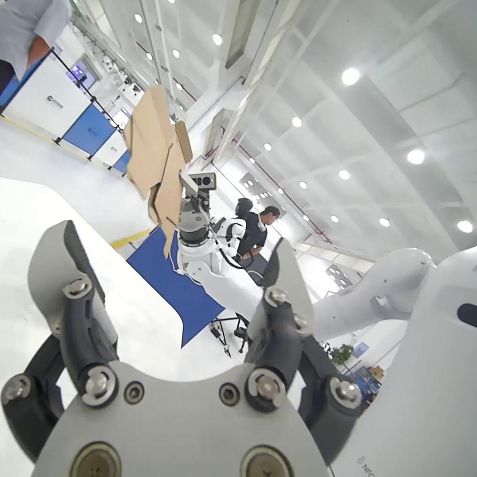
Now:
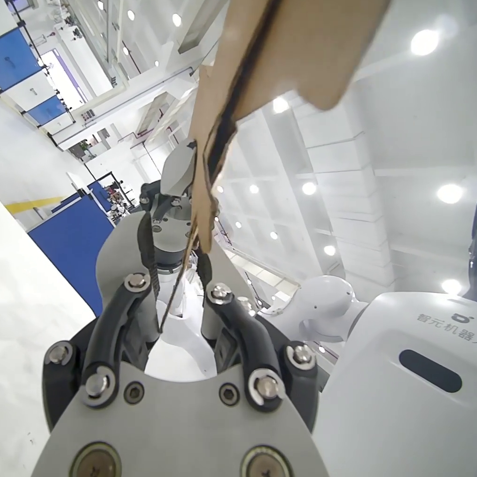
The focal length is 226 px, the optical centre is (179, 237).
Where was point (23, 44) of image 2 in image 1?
[98, 114]
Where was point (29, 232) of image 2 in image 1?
[127, 259]
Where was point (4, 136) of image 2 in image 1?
[100, 190]
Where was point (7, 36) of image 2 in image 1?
[85, 112]
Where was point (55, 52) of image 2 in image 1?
[123, 110]
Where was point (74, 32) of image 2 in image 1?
[134, 88]
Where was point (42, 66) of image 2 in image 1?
[115, 127]
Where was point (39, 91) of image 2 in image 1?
[118, 147]
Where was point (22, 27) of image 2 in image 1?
[94, 101]
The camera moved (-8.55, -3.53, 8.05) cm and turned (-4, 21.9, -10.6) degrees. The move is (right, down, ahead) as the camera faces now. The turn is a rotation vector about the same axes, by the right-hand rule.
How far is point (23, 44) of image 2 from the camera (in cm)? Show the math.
Same point in image 1: (98, 114)
Lens distortion: too large to triangulate
Depth by eye ≈ 328.8 cm
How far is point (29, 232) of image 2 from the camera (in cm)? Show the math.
Same point in image 1: (127, 259)
Lens distortion: small
With the camera's turn undone = (127, 259) rotated by (4, -21.9, 10.6) degrees = (20, 225)
Parallax in x = 20 - 29 = -9 px, too small to triangulate
Depth by eye ≈ 99.9 cm
